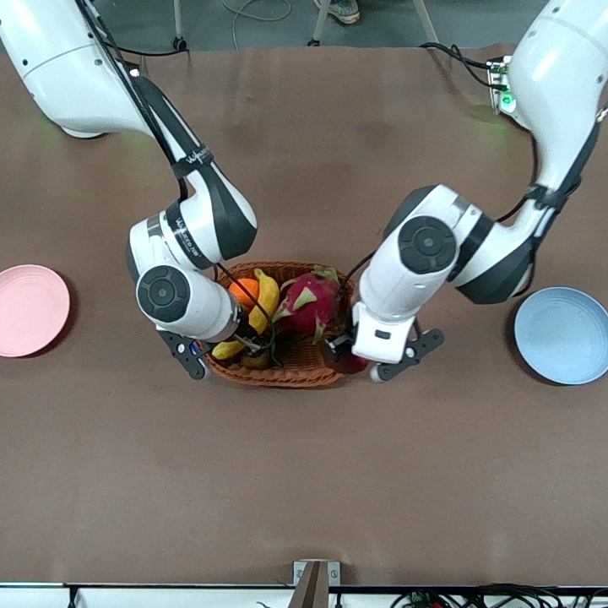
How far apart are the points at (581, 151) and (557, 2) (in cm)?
16.4
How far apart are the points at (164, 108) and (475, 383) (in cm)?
74.9
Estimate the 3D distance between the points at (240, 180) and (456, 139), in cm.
50.3
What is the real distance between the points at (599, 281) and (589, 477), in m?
0.397
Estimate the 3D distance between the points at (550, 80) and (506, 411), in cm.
64.0
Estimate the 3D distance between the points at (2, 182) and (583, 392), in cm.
130.8
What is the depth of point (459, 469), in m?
1.022
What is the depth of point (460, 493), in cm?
100.7
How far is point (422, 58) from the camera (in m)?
1.362
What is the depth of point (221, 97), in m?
1.335
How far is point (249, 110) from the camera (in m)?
1.302
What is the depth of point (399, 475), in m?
1.021
